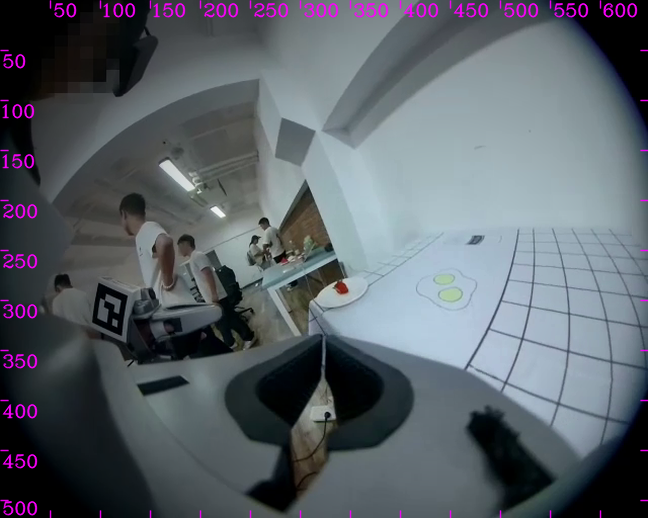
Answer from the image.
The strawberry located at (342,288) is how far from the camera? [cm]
around 41.6 cm
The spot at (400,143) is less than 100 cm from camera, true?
yep
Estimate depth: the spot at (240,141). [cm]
around 223.9 cm
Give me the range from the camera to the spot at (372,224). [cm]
around 83.1 cm
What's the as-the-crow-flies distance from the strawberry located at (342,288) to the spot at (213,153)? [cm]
around 346.2 cm
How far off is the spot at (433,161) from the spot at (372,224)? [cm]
around 44.4 cm
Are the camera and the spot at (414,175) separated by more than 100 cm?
nope
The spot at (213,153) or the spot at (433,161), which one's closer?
the spot at (433,161)
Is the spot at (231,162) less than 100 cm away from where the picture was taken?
nope
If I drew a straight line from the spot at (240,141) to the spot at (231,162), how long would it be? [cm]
around 45.0 cm
